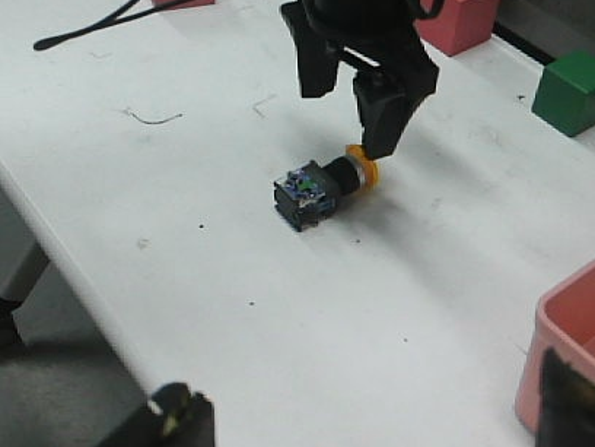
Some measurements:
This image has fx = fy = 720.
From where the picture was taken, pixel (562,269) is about 517 mm away.
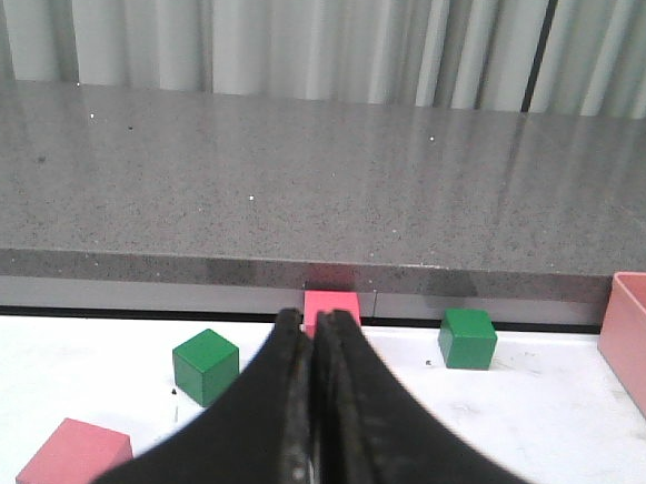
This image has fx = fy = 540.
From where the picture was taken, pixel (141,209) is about 692 mm away.
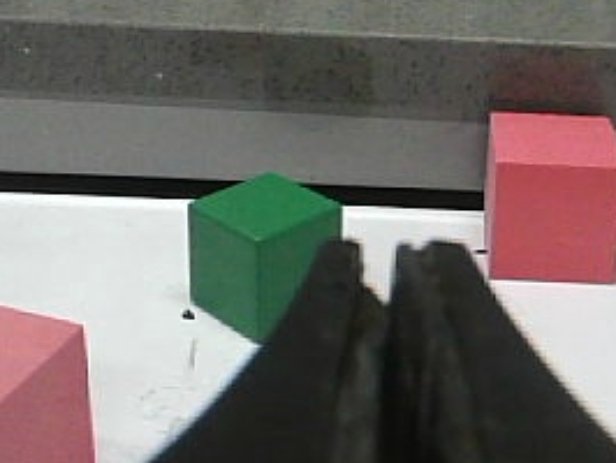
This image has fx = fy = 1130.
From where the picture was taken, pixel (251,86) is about 579 mm away.
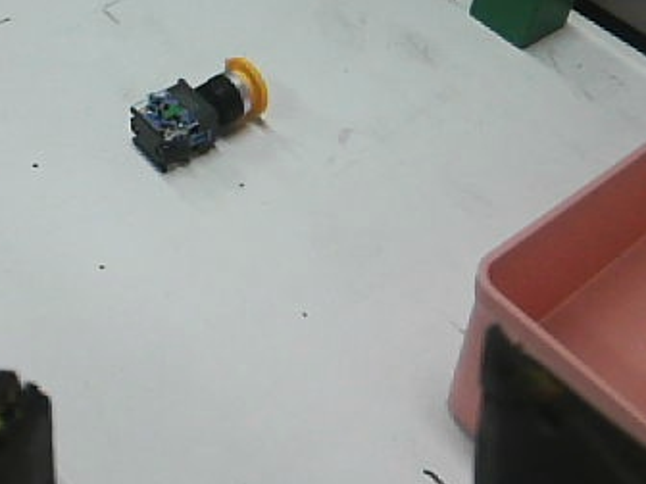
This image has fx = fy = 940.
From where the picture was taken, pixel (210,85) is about 540 mm away.
